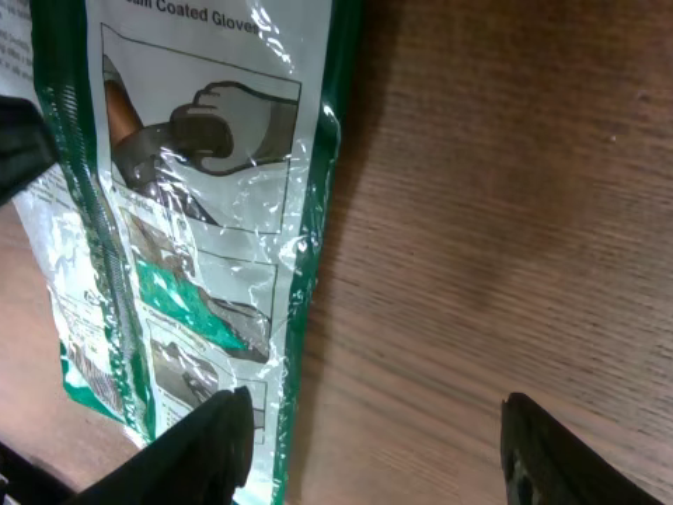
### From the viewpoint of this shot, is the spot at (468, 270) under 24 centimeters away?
yes

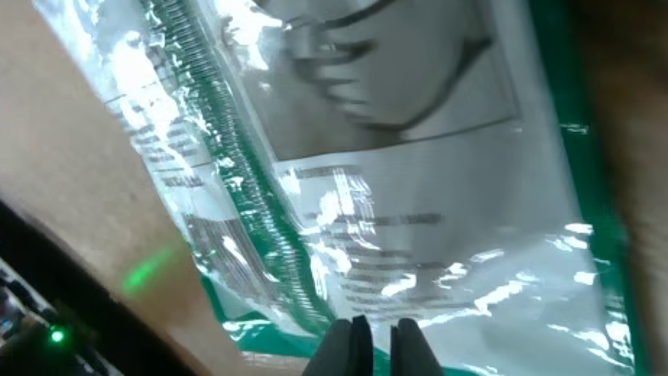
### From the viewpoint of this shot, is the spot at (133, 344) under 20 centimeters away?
no

